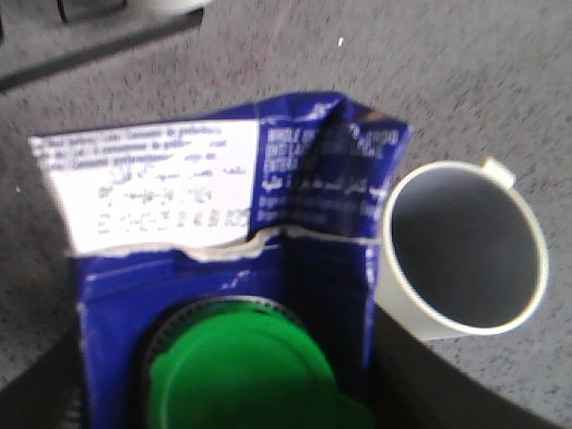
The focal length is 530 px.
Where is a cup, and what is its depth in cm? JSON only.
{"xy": [464, 258], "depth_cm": 29.2}
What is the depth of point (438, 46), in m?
0.425
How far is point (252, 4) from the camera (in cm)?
40.6
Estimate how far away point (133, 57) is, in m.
0.361
